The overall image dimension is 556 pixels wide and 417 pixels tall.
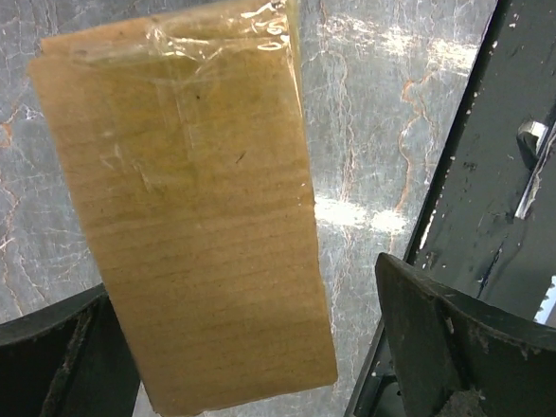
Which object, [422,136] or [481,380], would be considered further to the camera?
[422,136]

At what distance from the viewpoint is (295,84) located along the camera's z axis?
7.3cm

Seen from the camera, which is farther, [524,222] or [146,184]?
[524,222]

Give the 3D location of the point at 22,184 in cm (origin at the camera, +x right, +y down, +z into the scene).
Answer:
(-18.0, -1.7, 25.8)

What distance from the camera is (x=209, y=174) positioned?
0.250ft

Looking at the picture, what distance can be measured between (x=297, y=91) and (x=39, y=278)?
288 millimetres

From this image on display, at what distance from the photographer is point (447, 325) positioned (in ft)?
0.290

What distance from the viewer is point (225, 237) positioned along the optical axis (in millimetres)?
81

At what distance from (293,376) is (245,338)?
1.7cm

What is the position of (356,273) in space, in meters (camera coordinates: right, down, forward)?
(0.061, 0.051, 0.290)

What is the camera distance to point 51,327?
78mm

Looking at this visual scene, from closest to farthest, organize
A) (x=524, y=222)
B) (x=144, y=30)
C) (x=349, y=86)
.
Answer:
(x=144, y=30) < (x=349, y=86) < (x=524, y=222)

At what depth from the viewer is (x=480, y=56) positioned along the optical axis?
0.814 feet

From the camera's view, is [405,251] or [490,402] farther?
[405,251]

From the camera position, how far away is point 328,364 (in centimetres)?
9.4

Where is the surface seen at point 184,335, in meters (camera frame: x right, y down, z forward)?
(-0.022, 0.030, 0.087)

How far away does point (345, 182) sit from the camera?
268 millimetres

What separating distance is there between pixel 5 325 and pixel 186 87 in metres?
0.066

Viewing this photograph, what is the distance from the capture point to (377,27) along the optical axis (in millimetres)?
240

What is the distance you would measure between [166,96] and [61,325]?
2.15 inches

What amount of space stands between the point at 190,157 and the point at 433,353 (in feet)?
0.256

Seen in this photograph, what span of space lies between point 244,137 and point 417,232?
238mm

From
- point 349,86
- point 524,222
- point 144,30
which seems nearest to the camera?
point 144,30
